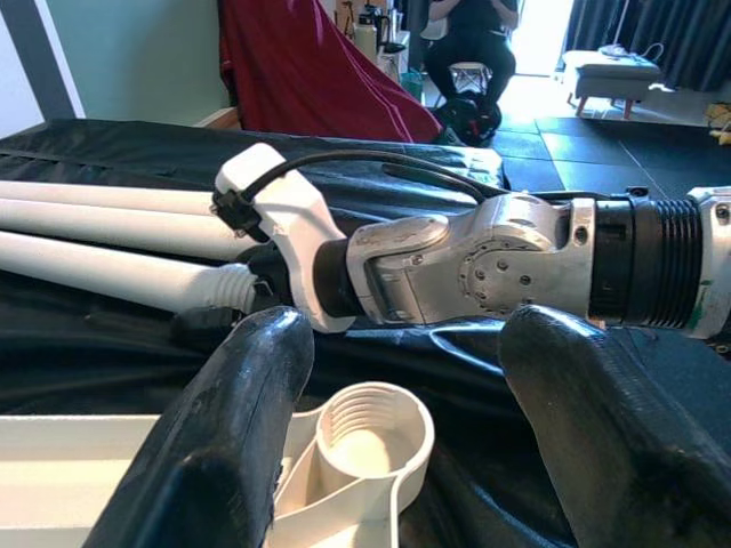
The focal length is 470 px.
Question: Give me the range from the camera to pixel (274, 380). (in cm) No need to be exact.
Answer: Its depth is about 8 centimetres.

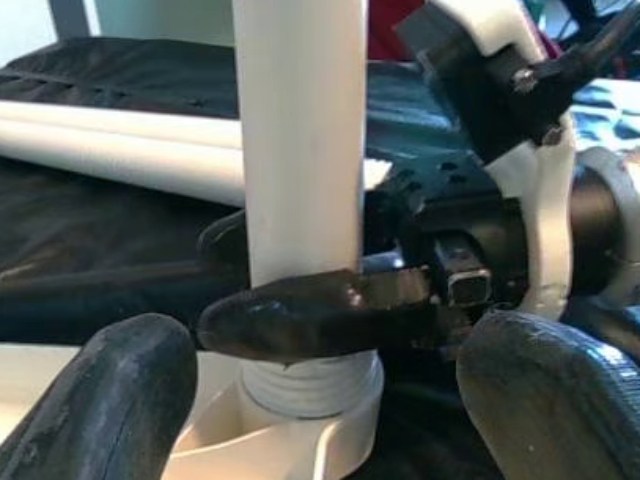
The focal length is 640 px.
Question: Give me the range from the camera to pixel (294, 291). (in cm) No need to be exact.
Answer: Its depth is about 20 centimetres.

